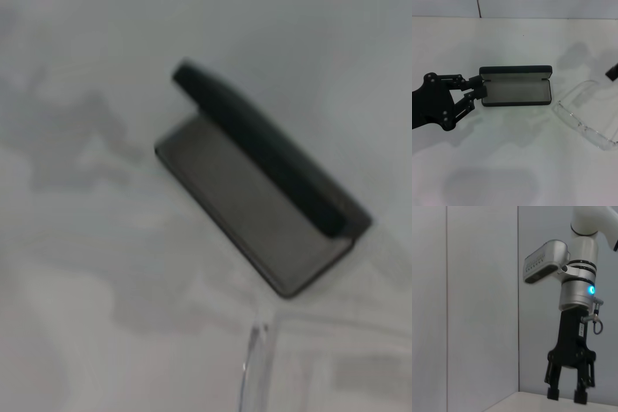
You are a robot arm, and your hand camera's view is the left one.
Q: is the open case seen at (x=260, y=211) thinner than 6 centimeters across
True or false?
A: false
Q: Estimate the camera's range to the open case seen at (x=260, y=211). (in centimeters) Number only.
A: 40.1
